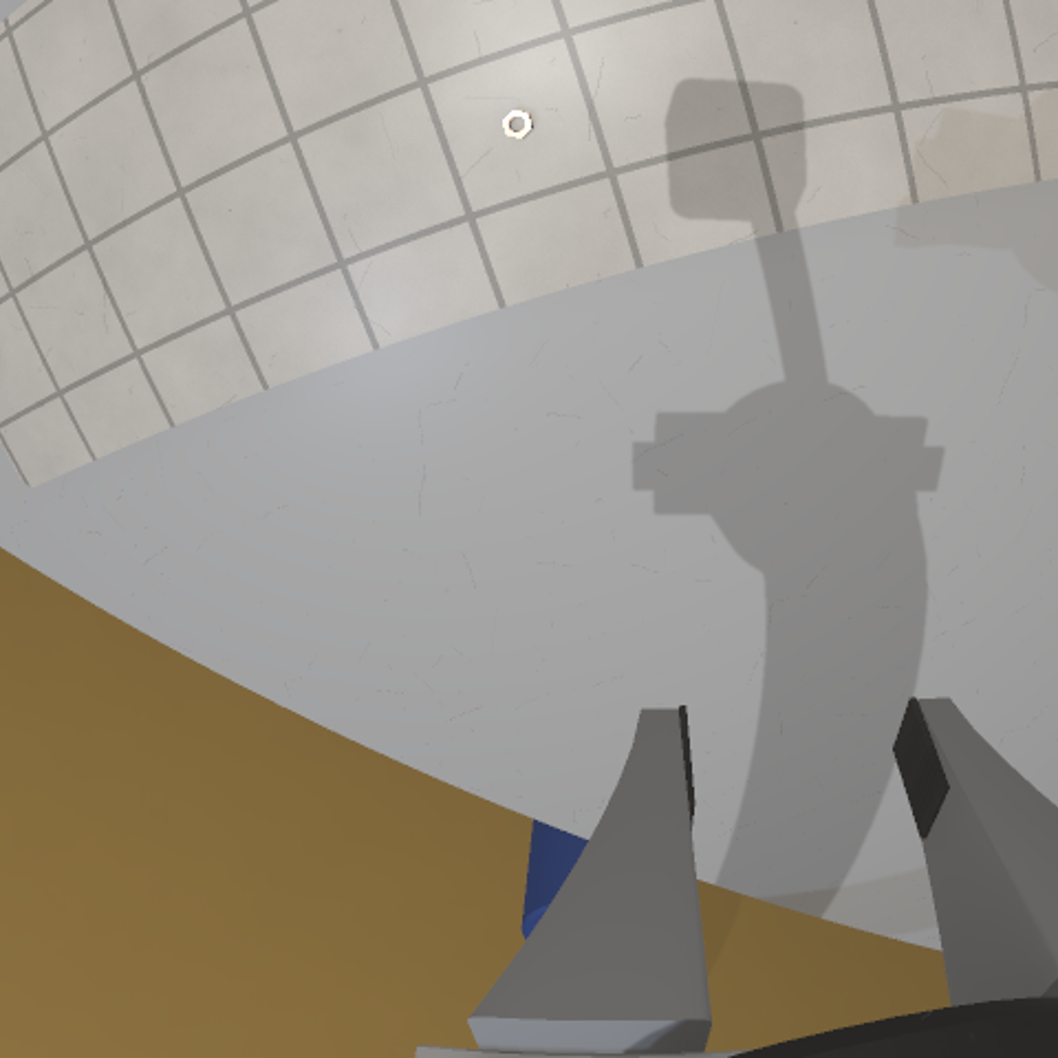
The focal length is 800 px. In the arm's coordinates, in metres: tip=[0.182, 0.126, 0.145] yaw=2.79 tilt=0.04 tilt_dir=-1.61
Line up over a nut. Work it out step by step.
Nut: pixel (510, 117)
Where the gripper would land: (702, 360)
Gap right in the picture ~ -0.072 m
Gap up in the picture ~ 0.097 m
Picture right, in the arm's axes = (cos(yaw), sin(yaw)) = (cos(2.79), sin(2.79)) = (-0.939, 0.344)
Picture up, in the arm's axes = (-sin(yaw), cos(yaw)) = (-0.344, -0.939)
Move = gap right * picture right + gap up * picture up = -0.072 * (-0.939, 0.344) + 0.097 * (-0.344, -0.939) = (0.034, -0.116) m
New position = tip + move = (0.182, 0.126) + (0.034, -0.116) = (0.216, 0.010) m
Length of the move = sqrt(0.034**2 + (-0.116)**2) = 0.121 m
Lined up to begin with (within 0.02 m)? 0.121 >= 0.02, so no
